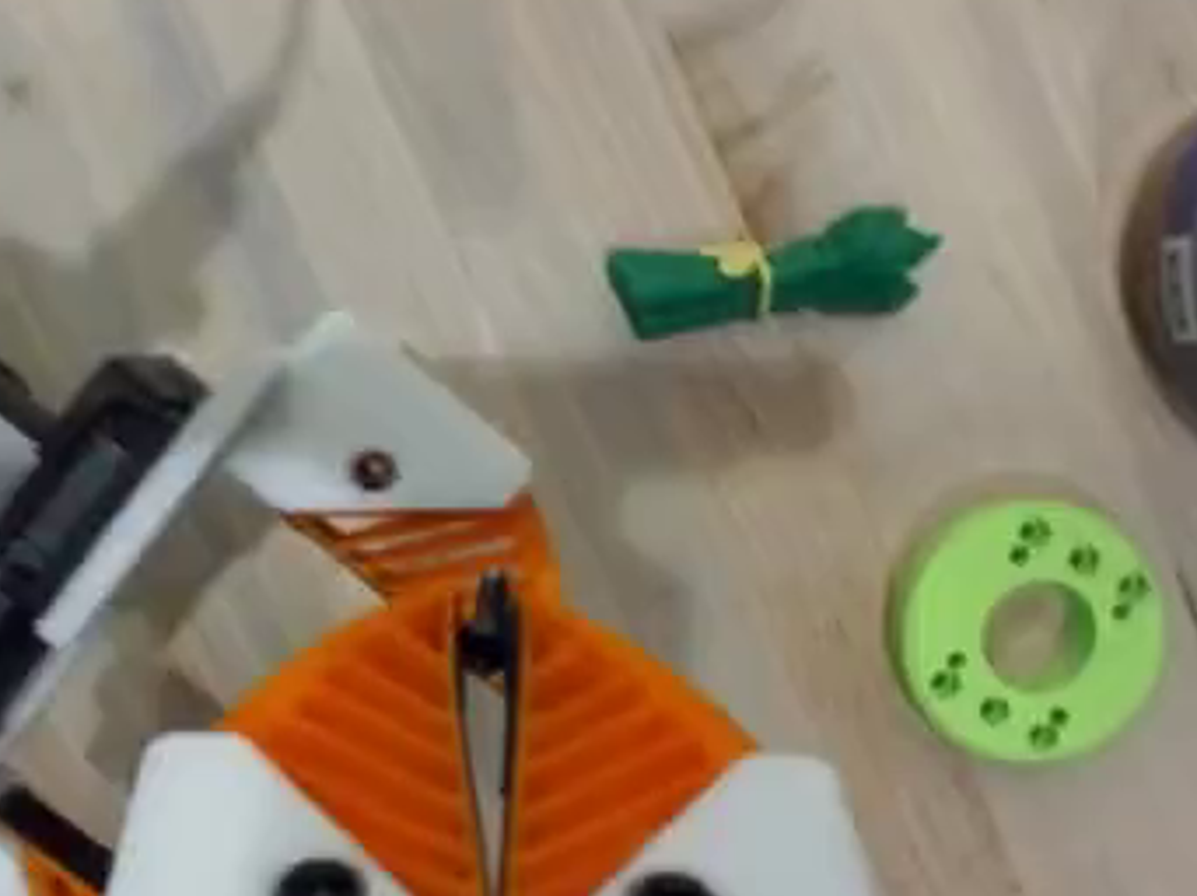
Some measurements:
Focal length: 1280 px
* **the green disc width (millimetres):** 89
